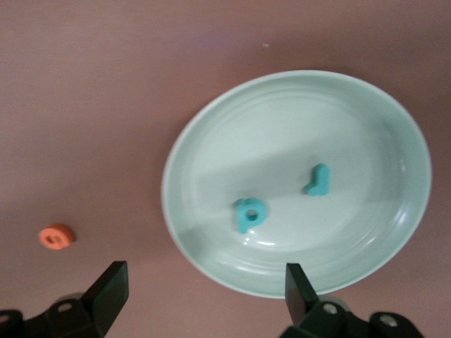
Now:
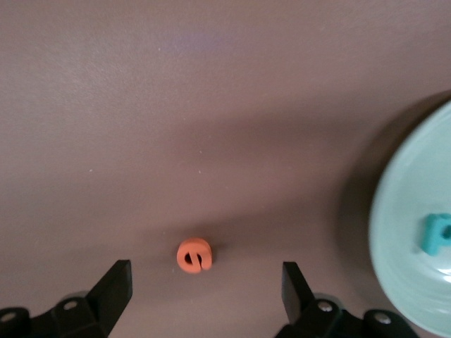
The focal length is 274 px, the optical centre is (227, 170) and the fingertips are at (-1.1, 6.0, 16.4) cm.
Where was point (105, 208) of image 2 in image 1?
out of view
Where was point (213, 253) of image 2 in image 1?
[71, 234]
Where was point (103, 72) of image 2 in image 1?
out of view
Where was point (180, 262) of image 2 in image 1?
[44, 242]
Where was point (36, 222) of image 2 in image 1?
out of view
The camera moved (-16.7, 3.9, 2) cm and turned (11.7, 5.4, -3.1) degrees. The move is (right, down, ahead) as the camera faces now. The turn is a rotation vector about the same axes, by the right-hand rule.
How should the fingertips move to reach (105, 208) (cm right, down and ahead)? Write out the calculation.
Same point in image 1: out of view, so can't triangulate
Depth ~ 19.8 cm
Right of the camera = (x - centre x) * depth / focal length = (105 - 227) * 19.8 / 274 = -8.8 cm
Down from the camera = (y - centre y) * depth / focal length = (208 - 170) * 19.8 / 274 = 2.7 cm
Offset = (right, down, depth) - fingertips = (-8.8, 2.7, 19.8) - (-1.1, 6.0, 16.4) = (-7.7, -3.3, 3.4) cm
Between the fingers? no
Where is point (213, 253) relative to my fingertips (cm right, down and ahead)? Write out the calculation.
Same point in image 1: (71, 234)
Lens distortion: small
Corrected for the turn = (71, 234) rotated by (-11.7, -5.4, 3.1) degrees = (16, 293)
Shift in x = 16 - 213 = -197 px
Pixels from centre = 16 - 227 = -211 px
Depth = (focal length * move right - pixels from centre * move ahead) / shift = (274 * (-16.7) - (-211) * 2) / (-197) = (-4575.8 - (-422)) / (-197) = -4153.8 / (-197) = 21.1 cm
Right of the camera = (x - centre x) * depth / focal length = (213 - 227) * 21.1 / 274 = -1.1 cm
Down from the camera = (y - centre y) * depth / focal length = (253 - 170) * 21.1 / 274 = 6.4 cm
Offset = (right, down, depth) - fingertips = (-1.1, 6.4, 21.1) - (-1.1, 6.0, 16.4) = (0.0, 0.4, 4.7) cm
Between the fingers? no
